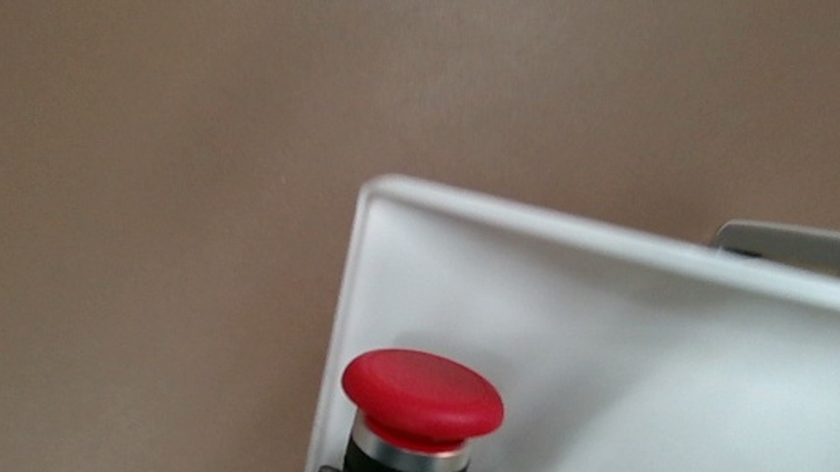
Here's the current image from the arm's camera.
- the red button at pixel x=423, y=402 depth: 13.5 centimetres
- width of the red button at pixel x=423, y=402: 3.4 centimetres
